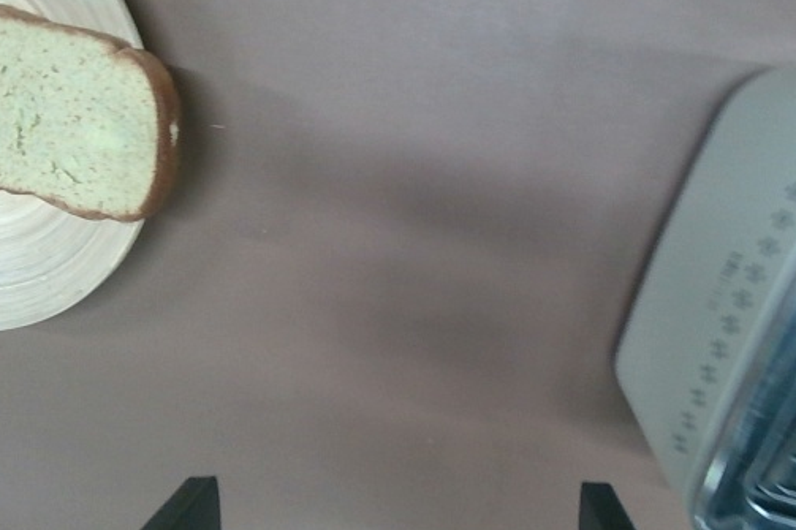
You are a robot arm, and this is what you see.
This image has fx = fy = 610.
Q: From the middle of the image, which direction, left or right, should a sideways sweep go so that it reaches the border having never met the toaster?
A: left
Q: If you push the toaster toward the centre of the photo, on which side of it are you, left or right?
A: right
